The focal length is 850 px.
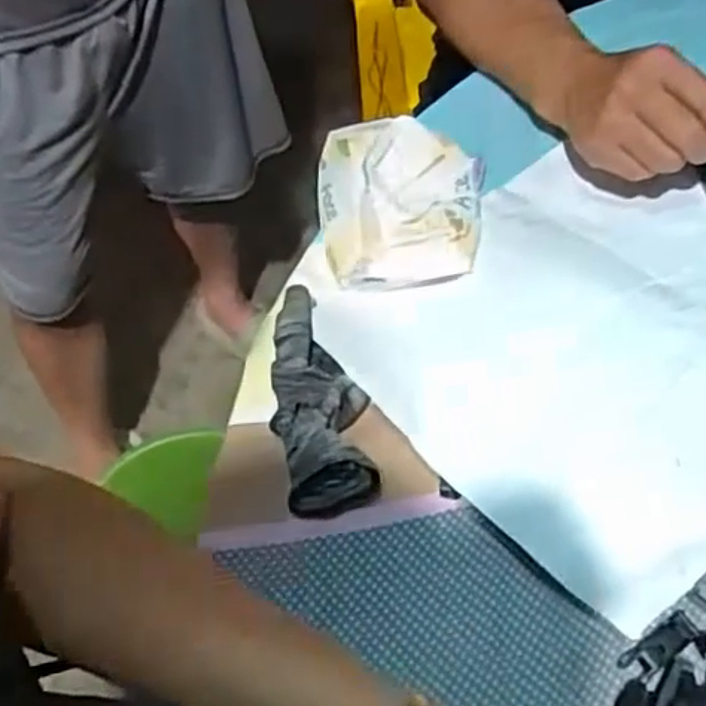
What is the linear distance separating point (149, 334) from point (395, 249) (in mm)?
974

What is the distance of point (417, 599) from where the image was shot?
51.4 centimetres

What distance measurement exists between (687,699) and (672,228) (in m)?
0.322

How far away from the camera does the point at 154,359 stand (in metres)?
1.491

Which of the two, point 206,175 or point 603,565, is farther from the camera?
point 206,175

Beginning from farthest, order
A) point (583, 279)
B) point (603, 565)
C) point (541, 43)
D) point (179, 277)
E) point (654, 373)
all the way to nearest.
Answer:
point (179, 277) > point (541, 43) > point (583, 279) > point (654, 373) > point (603, 565)

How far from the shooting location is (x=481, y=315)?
573 mm

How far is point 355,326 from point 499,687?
0.813 ft

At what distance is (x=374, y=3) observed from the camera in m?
1.170

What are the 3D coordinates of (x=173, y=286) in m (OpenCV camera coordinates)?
(-0.309, -0.114, 1.461)

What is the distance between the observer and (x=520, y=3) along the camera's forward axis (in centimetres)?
72.1

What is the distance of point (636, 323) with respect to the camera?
1.794 feet

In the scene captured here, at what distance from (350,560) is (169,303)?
1.022m

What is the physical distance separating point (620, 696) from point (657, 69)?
38.9cm

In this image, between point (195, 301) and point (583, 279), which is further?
point (195, 301)

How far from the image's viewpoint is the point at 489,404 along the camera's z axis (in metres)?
0.538

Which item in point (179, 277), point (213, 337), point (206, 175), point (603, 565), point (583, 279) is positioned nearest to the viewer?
point (603, 565)

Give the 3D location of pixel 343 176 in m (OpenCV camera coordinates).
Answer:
(-0.007, -0.135, 0.648)

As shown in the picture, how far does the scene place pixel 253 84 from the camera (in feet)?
3.412

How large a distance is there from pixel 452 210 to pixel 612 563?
270mm

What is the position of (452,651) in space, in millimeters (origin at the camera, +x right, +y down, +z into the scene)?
(58, 176, 500)

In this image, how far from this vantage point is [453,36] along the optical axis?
0.749 m
